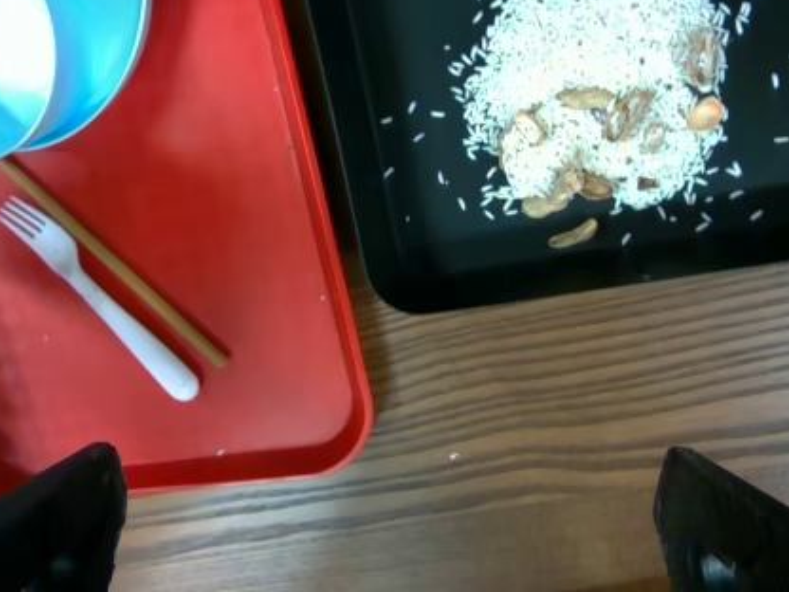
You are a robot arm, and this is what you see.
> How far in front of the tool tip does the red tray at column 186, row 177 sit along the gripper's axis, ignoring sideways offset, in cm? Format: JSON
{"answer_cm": 26.0}
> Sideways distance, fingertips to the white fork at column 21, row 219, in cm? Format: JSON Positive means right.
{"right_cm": -22.4}
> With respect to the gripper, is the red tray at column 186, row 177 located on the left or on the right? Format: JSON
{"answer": "left"}
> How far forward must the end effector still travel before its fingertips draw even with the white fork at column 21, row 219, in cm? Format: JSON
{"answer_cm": 27.0}
